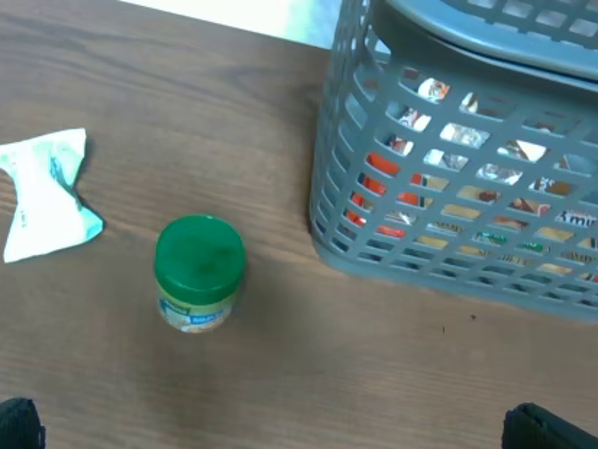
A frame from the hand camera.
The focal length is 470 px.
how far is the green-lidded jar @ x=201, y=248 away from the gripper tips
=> roughly 25.8cm
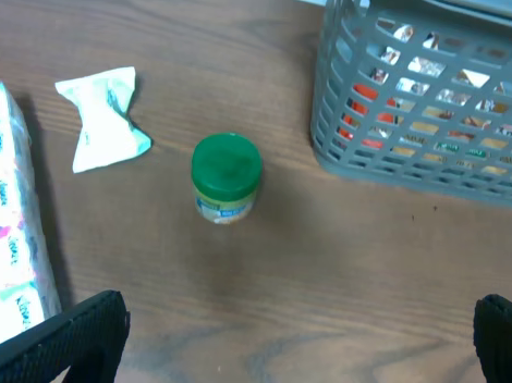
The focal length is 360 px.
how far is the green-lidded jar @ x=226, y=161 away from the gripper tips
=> roughly 25.6cm
